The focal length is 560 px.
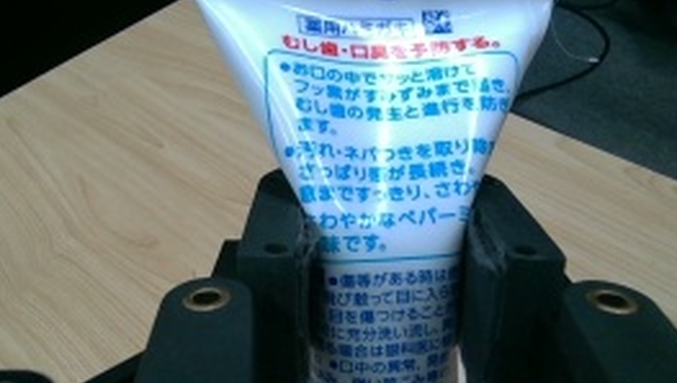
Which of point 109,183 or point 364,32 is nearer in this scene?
point 364,32

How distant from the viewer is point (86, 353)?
30.2 cm

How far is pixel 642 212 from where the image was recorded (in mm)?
333

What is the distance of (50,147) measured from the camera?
429 millimetres

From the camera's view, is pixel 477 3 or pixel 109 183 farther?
pixel 109 183

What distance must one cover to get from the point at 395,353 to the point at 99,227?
0.324 meters

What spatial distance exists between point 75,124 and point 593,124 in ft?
4.041

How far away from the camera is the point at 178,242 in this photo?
0.351 metres

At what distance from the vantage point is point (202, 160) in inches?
15.86

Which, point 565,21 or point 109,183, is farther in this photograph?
point 565,21

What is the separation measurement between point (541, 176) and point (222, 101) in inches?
9.80

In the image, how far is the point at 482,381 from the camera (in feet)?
0.265

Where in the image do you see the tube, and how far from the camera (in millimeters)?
(379, 109), 84 millimeters

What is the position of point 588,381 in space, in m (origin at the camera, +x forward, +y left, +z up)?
(0.062, -0.028, -0.021)

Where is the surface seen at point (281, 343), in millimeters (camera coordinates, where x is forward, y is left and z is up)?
(78, 8, -21)

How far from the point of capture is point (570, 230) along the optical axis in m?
0.330

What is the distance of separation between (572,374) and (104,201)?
368mm

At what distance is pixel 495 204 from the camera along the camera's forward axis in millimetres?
90
